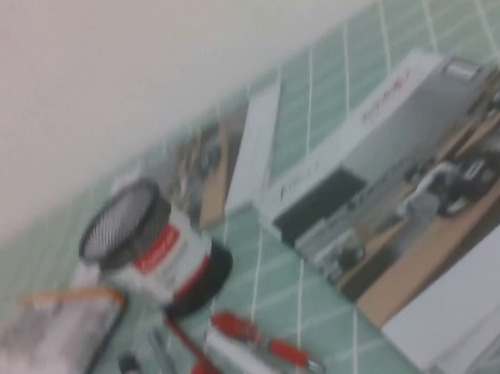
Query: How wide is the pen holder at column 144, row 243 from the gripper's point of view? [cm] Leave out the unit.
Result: 7.7
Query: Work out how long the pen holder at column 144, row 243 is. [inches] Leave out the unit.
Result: 4.8
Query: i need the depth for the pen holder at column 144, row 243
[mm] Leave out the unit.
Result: 528
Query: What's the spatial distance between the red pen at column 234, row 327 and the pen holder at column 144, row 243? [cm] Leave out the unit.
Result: 10.2
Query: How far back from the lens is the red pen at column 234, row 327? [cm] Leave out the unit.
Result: 50.8
